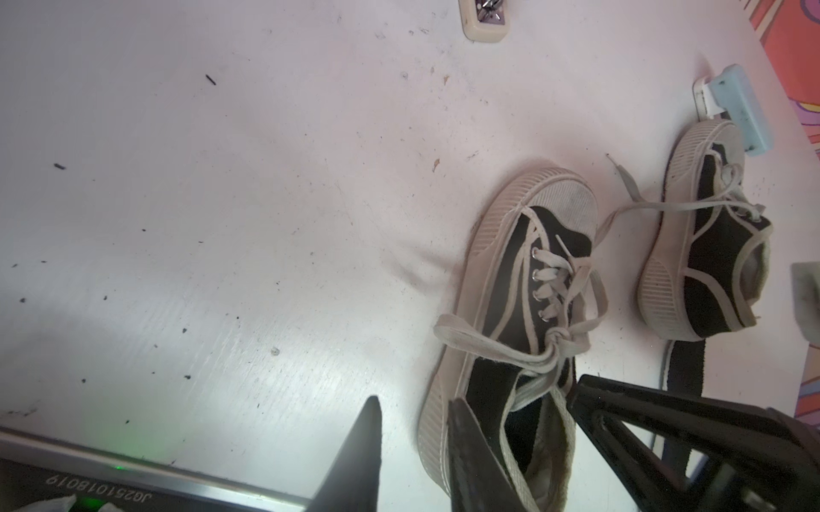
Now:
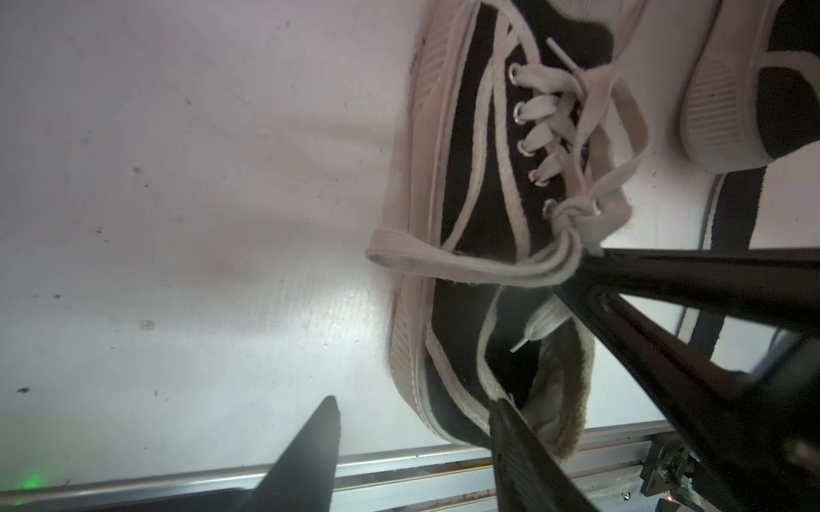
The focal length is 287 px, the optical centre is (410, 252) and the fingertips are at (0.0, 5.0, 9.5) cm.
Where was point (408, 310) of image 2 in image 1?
[444, 385]
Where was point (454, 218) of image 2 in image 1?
[493, 327]
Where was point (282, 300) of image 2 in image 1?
[359, 356]
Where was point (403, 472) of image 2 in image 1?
out of view
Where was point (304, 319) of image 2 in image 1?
[368, 375]
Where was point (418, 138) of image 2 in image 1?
[472, 272]
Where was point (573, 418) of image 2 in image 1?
[558, 495]
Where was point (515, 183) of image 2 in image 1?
[531, 315]
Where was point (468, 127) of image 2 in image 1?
[506, 276]
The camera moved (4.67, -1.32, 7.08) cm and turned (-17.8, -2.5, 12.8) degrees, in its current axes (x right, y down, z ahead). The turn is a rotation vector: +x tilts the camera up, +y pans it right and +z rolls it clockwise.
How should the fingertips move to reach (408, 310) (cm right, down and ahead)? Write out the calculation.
Same point in image 1: (444, 385)
Lens distortion: small
Without the rotation = (444, 385) rotated by (17.8, 2.5, -12.8) degrees = (471, 278)
Shift in x = 471 - 408 = 63 px
Pixels from centre = 471 - 410 = 61 px
Depth = (focal length × move right - pixels from centre × move ahead) / shift = (287 × 4.67 - 61 × 7.08) / 63 = (1340.29 - 431.88) / 63 = 908.41 / 63 = 14.4 cm
Right of the camera = (x - centre x) × depth / focal length = (408 - 410) × 14.4 / 287 = -0.1 cm
Down from the camera = (y - centre y) × depth / focal length = (310 - 252) × 14.4 / 287 = 2.9 cm
Offset = (right, down, depth) - fingertips = (-0.1, 2.9, 14.4) - (0.0, 5.0, 9.5) = (-0.1, -2.1, 4.9) cm
Between the fingers? no
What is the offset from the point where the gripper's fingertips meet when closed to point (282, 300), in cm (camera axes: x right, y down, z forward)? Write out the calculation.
Same point in image 1: (359, 356)
Lens distortion: small
Without the rotation = (359, 356) rotated by (17.8, 2.5, -12.8) degrees = (388, 270)
Shift in x = 388 - 282 = 106 px
Pixels from centre = 388 - 410 = -22 px
Depth = (focal length × move right - pixels from centre × move ahead) / shift = (287 × 4.67 - (-22) × 7.08) / 106 = (1340.29 - (-155.76)) / 106 = 1496.05 / 106 = 14.1 cm
Right of the camera = (x - centre x) × depth / focal length = (282 - 410) × 14.1 / 287 = -6.3 cm
Down from the camera = (y - centre y) × depth / focal length = (300 - 252) × 14.1 / 287 = 2.4 cm
Offset = (right, down, depth) - fingertips = (-6.3, 2.4, 14.1) - (0.0, 5.0, 9.5) = (-6.3, -2.6, 4.6) cm
Between the fingers? no
